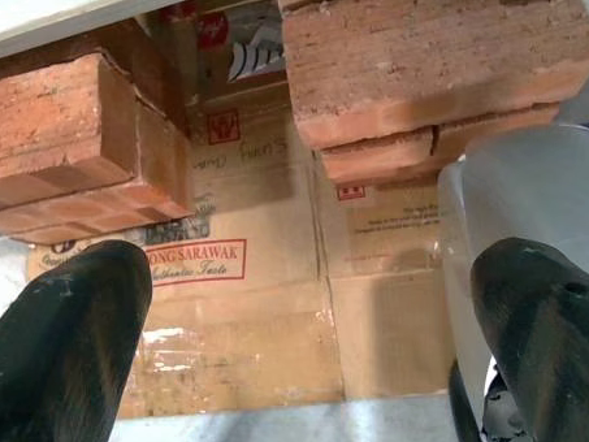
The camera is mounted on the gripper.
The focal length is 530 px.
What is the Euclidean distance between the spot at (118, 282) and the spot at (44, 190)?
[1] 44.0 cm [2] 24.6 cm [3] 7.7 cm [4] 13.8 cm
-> 1
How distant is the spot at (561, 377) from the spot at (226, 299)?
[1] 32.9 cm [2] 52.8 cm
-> 2
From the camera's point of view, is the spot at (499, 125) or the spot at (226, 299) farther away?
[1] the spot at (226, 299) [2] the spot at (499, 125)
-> 1
